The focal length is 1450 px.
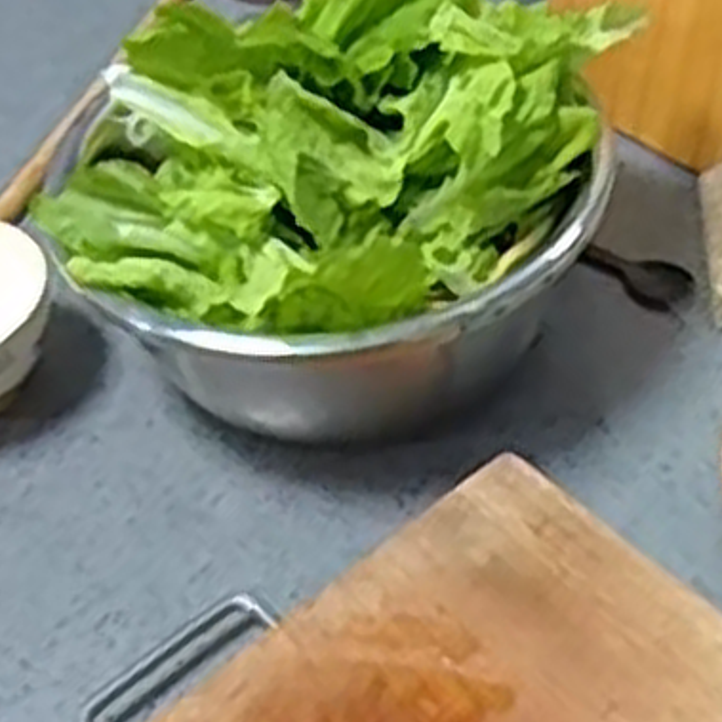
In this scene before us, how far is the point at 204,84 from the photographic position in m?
0.65

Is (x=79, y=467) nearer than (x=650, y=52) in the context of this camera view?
Yes

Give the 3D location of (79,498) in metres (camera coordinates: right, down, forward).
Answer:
(-0.135, 0.065, 0.707)

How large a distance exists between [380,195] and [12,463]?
0.23 metres

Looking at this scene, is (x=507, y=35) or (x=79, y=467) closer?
(x=507, y=35)

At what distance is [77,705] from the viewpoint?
2.064ft

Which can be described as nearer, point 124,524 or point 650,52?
point 124,524

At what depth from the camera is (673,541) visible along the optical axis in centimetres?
65.8

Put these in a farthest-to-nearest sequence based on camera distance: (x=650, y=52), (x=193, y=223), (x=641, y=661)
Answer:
(x=650, y=52), (x=193, y=223), (x=641, y=661)

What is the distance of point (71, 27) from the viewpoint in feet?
3.34

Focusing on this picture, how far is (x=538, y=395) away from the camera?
28.46 inches

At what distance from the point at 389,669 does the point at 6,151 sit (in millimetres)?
474

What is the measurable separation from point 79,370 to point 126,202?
132 mm

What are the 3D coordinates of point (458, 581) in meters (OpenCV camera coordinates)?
(0.041, 0.093, 0.619)

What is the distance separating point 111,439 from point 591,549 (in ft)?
0.83

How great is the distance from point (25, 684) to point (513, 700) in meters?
0.21

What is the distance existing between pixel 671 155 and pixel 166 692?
0.41m

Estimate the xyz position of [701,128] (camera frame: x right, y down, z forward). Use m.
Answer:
(0.191, -0.130, 0.801)

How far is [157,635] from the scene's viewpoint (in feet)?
2.12

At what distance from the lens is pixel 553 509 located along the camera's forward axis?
0.64 m

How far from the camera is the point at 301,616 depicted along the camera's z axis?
0.62 meters

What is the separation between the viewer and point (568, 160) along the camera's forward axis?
2.147 ft

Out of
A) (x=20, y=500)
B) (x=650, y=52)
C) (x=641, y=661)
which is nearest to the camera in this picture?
(x=641, y=661)
